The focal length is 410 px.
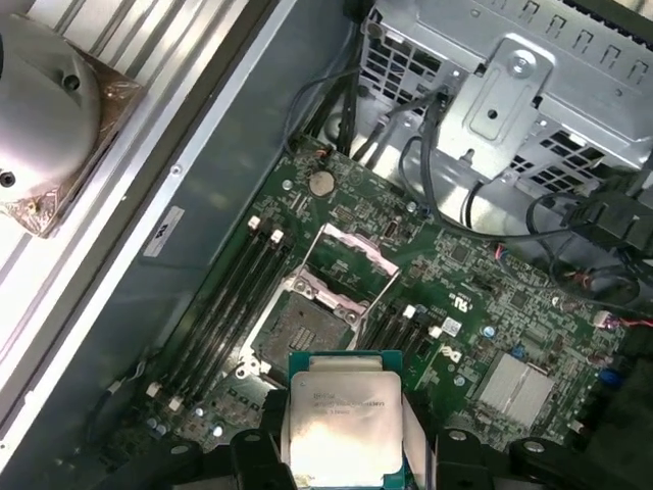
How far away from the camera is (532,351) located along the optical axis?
31.3cm

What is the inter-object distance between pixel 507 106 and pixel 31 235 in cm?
39.4

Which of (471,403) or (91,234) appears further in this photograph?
(91,234)

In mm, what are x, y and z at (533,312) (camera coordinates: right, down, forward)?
(164, 50, 316)

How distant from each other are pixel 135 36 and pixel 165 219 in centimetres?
25.4

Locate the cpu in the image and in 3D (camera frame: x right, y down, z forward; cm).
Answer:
[345,424], at (0.8, 6.6, 15.3)

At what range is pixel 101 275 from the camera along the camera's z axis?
0.17 meters

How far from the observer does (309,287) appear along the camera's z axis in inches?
12.41

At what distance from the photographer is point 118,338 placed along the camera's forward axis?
24.1 centimetres

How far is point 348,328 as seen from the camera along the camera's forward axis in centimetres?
31.4

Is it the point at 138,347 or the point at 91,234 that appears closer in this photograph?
the point at 138,347

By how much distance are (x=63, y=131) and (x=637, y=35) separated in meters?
0.40

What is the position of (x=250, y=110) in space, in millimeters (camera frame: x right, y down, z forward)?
(-39, -74, 216)

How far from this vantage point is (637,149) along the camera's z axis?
0.24 meters

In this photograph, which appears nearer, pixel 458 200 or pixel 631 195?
pixel 631 195

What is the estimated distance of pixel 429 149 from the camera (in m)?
0.26

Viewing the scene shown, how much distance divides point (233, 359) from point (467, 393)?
7.25 inches

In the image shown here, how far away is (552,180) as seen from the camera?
0.31 m
